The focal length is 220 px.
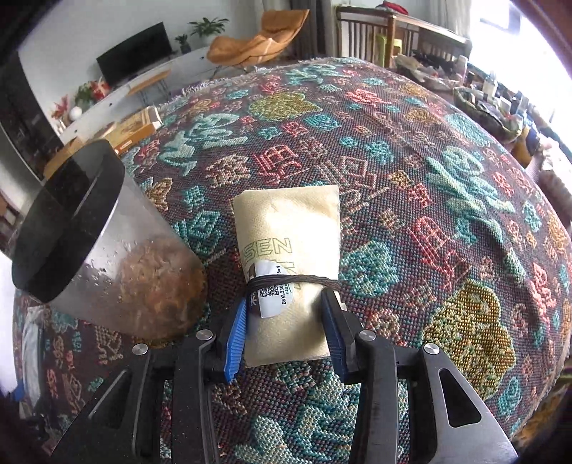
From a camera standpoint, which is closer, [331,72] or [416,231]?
[416,231]

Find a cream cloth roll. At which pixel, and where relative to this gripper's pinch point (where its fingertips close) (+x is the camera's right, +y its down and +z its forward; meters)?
(290, 256), offset (0.003, -0.026, -0.015)

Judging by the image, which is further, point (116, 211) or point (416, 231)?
point (416, 231)

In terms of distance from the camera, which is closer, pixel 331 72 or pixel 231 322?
pixel 231 322

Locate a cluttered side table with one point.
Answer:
(493, 107)

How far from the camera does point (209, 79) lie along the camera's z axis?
166.6 centimetres

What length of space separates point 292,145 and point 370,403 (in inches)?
9.25

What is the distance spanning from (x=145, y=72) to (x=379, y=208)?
9.249 feet

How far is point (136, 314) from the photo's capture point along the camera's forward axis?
96 mm

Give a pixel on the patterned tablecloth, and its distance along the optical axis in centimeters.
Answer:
(429, 178), 18.6 centimeters

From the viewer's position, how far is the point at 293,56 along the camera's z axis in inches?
74.20

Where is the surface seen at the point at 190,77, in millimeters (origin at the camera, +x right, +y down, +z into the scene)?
(-1055, -1805, 1866)

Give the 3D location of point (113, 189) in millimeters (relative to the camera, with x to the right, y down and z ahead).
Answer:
(-67, -18, 67)

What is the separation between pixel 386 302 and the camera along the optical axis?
135 millimetres

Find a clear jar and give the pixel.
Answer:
[107,256]

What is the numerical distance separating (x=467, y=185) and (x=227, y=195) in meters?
0.257

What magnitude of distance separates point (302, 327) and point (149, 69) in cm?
290.2

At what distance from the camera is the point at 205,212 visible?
19.3 centimetres

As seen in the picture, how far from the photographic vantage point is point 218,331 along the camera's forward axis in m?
0.079

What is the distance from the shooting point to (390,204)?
175 mm

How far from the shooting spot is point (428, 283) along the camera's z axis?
0.445ft
